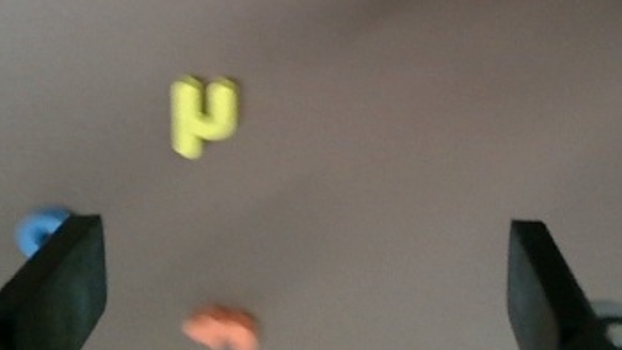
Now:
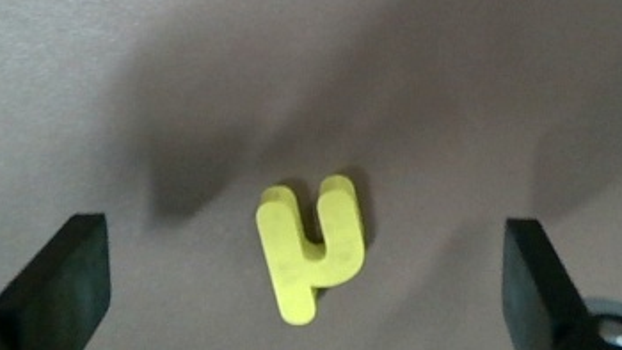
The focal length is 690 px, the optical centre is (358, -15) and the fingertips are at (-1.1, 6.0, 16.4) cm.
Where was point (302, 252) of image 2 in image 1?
[195, 116]
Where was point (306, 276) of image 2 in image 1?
[195, 129]
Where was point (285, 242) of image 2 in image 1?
[185, 107]
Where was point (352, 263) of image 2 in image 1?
[227, 131]
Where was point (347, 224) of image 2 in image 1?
[228, 109]
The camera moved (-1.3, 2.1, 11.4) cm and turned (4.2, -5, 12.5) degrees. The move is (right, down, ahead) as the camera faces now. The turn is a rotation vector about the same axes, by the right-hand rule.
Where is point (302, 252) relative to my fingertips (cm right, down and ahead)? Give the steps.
Same point in image 1: (195, 116)
Lens distortion: small
With the camera's turn undone = (195, 116) rotated by (-4.2, 5, -12.5) degrees = (292, 193)
Disparity in y = 193 - 252 = -59 px
Pixels from centre = 193 - (-15) = 208 px
Depth = (focal length · move down - pixels from centre · move ahead) / disparity = (690 · 2.1 - 208 · 11.4) / (-59) = (1449 - 2371.2) / (-59) = -922.2 / (-59) = 15.6 cm
Right of the camera = (x - centre x) · depth / focal length = (302 - 358) · 15.6 / 690 = -1.3 cm
Down from the camera = (y - centre y) · depth / focal length = (252 - (-15)) · 15.6 / 690 = 6.0 cm
Offset = (right, down, depth) - fingertips = (-1.3, 6.0, 15.6) - (-1.1, 6.0, 16.4) = (-0.2, 0.0, -0.8) cm
Between the fingers? yes
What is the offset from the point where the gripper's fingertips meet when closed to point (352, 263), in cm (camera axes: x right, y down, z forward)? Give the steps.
Same point in image 1: (227, 131)
Lens distortion: small
With the camera's turn undone = (227, 131) rotated by (-4.2, 5, -12.5) degrees = (326, 201)
Disparity in y = 201 - 263 = -62 px
Pixels from centre = 201 - (-15) = 216 px
Depth = (focal length · move down - pixels from centre · move ahead) / disparity = (690 · 2.1 - 216 · 11.4) / (-62) = (1449 - 2462.4) / (-62) = -1013.4 / (-62) = 16.3 cm
Right of the camera = (x - centre x) · depth / focal length = (352 - 358) · 16.3 / 690 = -0.1 cm
Down from the camera = (y - centre y) · depth / focal length = (263 - (-15)) · 16.3 / 690 = 6.6 cm
Offset = (right, down, depth) - fingertips = (-0.1, 6.6, 16.3) - (-1.1, 6.0, 16.4) = (1.0, 0.6, -0.1) cm
Between the fingers? yes
